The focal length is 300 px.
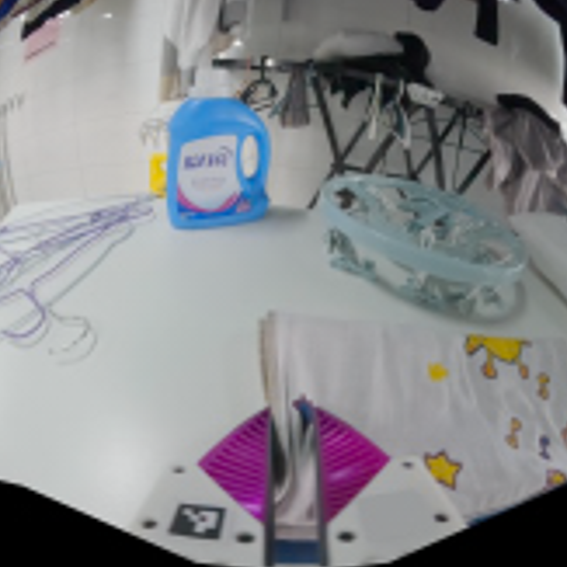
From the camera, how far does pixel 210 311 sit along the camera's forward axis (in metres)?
0.287

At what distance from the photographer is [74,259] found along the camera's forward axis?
0.342 metres

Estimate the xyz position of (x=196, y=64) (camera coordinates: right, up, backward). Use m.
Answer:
(-0.250, 0.624, -0.666)

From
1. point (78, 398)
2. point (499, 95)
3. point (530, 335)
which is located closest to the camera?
point (78, 398)

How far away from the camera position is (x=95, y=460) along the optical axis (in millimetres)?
150

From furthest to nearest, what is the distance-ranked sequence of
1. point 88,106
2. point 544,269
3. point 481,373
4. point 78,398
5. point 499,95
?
point 88,106
point 499,95
point 544,269
point 481,373
point 78,398

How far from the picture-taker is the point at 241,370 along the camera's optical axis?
0.233m

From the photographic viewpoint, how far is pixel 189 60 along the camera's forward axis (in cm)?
66.2

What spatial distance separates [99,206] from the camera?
475 mm

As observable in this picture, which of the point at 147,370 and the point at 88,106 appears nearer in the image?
the point at 147,370

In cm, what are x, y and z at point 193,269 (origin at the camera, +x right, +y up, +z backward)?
(-10.4, 1.7, -34.2)

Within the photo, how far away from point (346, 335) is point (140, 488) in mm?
204

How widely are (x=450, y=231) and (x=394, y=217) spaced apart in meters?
0.091

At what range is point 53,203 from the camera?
0.503 meters

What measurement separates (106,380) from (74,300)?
0.417ft

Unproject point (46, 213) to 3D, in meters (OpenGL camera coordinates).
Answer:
(-0.482, 0.148, -0.463)

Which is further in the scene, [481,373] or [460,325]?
[460,325]

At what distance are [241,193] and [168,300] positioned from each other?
207 millimetres

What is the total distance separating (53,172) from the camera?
147.1 cm

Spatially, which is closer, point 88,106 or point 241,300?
point 241,300

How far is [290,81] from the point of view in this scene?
0.975m

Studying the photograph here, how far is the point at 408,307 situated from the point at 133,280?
31.0 centimetres

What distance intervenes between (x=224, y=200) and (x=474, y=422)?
1.315 feet
